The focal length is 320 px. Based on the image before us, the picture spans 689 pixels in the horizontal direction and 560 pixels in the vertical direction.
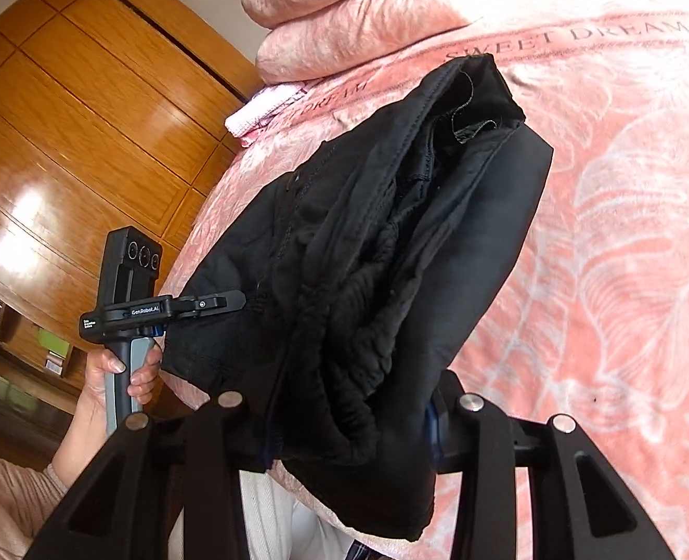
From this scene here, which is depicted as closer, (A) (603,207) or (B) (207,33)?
(A) (603,207)

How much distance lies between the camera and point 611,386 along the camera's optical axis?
0.125 metres

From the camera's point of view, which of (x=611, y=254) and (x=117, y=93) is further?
(x=117, y=93)

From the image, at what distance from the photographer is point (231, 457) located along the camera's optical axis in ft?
0.209

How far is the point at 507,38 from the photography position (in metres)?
0.329

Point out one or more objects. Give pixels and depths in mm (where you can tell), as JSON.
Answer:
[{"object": "pink pillows", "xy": [350, 0], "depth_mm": 488}, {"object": "pink leaf-patterned blanket", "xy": [635, 234]}]

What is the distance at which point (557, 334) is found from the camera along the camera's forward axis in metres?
0.163

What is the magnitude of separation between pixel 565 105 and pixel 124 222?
1.914 meters

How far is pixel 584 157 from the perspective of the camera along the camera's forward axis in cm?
19.3

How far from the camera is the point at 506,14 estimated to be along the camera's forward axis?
0.368 metres

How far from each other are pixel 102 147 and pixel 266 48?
1329mm

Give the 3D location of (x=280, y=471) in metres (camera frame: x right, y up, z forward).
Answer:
(-0.058, -0.171, 0.244)

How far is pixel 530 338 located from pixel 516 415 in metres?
0.050

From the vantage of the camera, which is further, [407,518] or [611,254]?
[611,254]

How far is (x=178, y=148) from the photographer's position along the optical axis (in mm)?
1678

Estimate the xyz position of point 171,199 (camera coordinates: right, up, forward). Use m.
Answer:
(-1.041, 0.469, 1.667)

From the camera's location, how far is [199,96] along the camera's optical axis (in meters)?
1.734

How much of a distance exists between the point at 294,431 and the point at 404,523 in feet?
0.175
